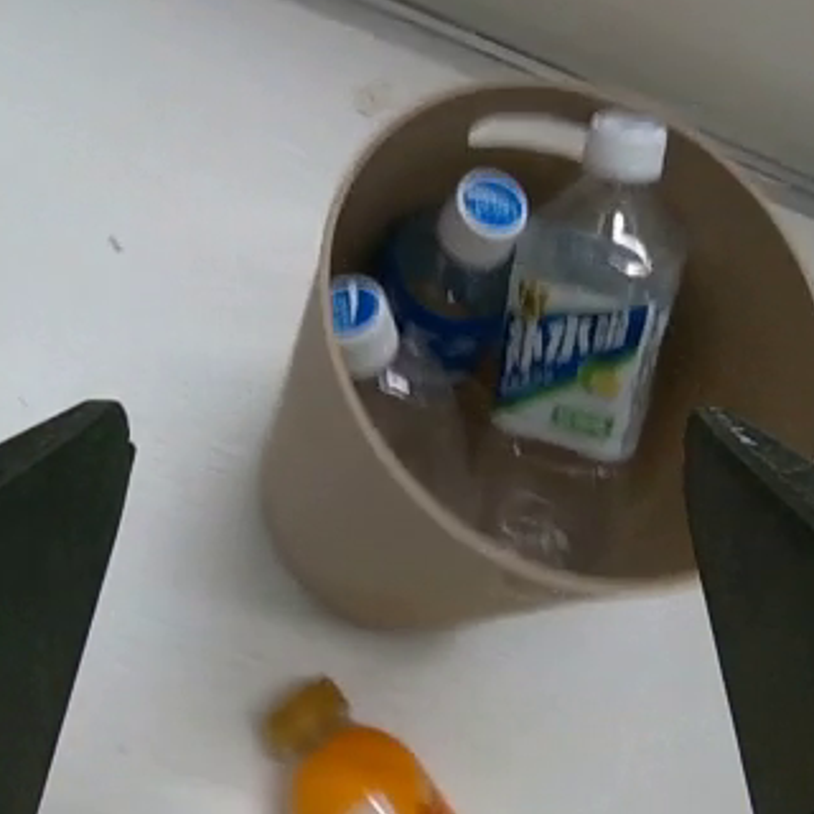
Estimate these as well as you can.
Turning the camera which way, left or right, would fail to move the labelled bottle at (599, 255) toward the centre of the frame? left
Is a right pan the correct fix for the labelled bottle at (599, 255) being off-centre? yes
